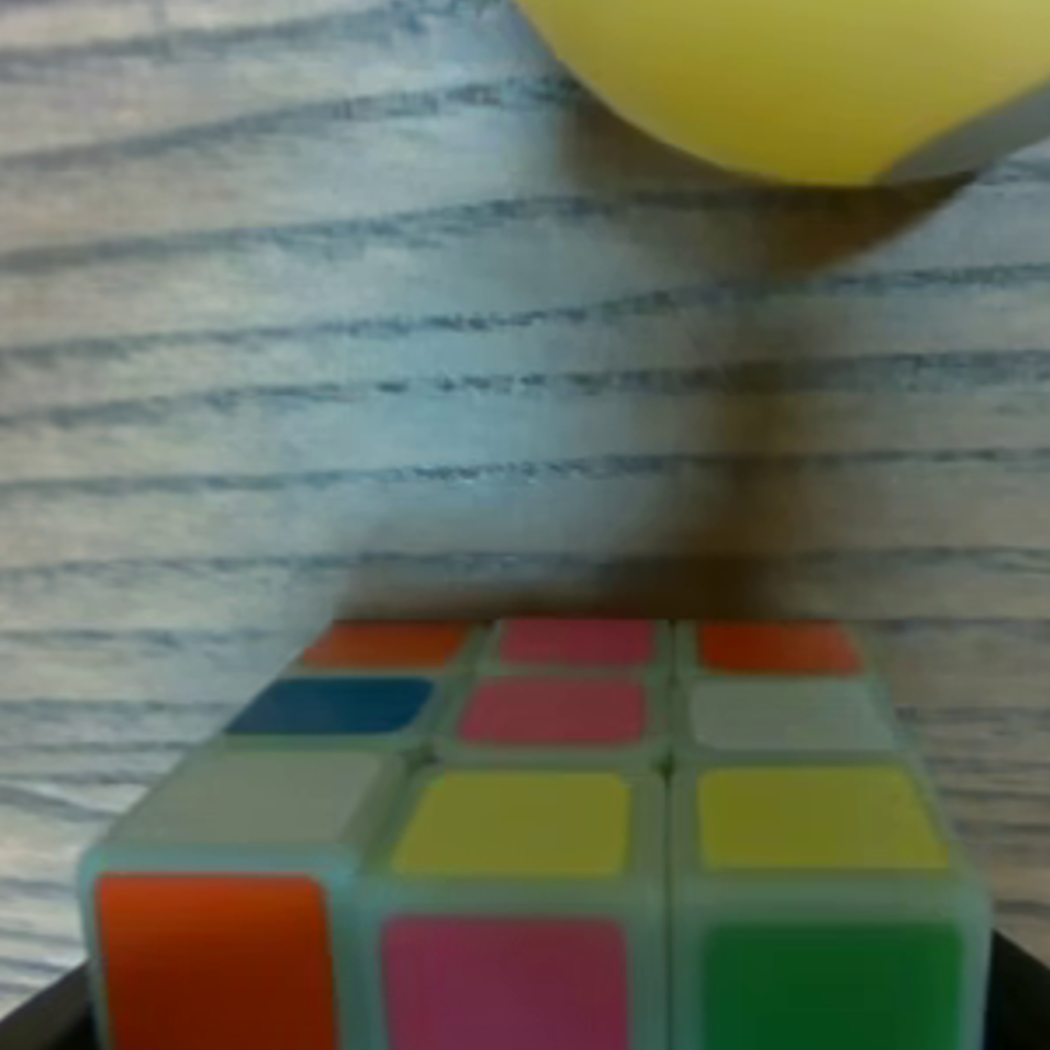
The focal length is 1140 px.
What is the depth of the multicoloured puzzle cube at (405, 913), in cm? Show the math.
True size ~ 5.5 cm
Opposite edges: (85, 913), (988, 913)
Size in pixels = 988 - 85 = 903 px
Depth = focal length * true size / size in pixels = 1140 * 5.5 / 903 = 6.9 cm
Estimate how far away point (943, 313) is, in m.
0.111
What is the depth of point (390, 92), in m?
0.111
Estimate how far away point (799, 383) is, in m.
0.114
